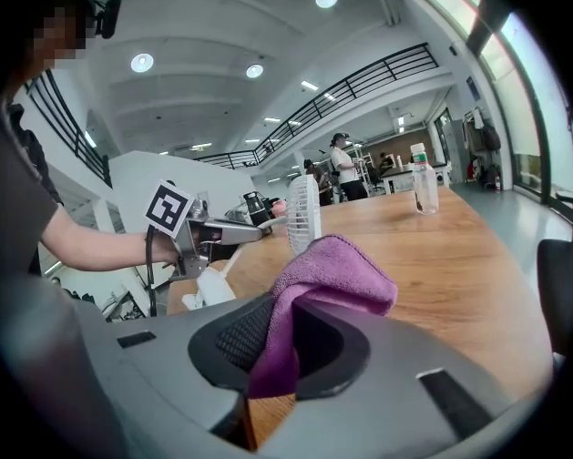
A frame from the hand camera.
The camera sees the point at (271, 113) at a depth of 4.290 m.
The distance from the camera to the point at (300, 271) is 0.106 m.
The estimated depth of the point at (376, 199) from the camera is 0.631 m.
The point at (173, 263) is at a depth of 0.199 m.
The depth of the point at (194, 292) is 0.383 m.
